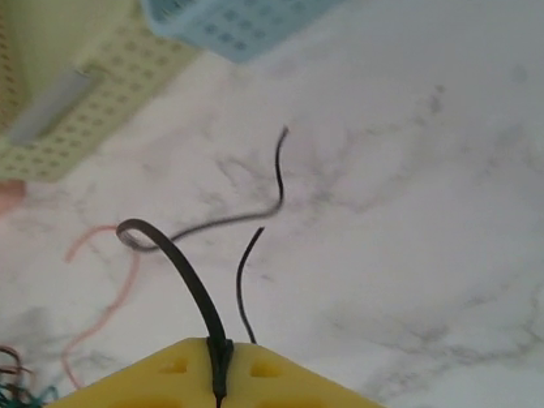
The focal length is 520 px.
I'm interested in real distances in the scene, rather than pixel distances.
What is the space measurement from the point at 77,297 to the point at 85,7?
258mm

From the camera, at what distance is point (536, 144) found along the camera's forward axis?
253mm

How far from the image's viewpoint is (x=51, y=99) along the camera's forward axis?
0.317m

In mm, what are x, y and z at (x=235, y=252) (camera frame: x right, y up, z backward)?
(-24, -30, -330)

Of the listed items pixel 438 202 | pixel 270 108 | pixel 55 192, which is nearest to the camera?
pixel 438 202

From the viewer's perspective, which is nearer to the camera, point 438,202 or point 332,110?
point 438,202

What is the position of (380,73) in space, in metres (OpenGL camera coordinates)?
(0.061, 0.074, -0.296)

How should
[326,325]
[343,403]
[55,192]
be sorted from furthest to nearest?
1. [55,192]
2. [326,325]
3. [343,403]

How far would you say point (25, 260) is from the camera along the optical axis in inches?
17.45

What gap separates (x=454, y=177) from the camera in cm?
26.9

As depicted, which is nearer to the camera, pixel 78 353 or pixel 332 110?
pixel 332 110

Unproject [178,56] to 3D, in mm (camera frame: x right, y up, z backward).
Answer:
(-67, 105, -355)

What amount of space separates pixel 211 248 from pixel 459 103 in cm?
17.2

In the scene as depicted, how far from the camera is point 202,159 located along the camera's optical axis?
35.4 cm

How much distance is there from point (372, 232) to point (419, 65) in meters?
0.094

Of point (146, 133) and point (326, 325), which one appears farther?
point (146, 133)

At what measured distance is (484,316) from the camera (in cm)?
25.5

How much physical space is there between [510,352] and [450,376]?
0.029 m

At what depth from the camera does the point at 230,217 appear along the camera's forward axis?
0.336m

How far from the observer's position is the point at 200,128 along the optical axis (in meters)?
0.359

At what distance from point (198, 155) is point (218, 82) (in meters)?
0.053

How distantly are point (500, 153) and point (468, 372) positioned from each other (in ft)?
0.345

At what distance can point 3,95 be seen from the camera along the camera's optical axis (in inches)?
17.34
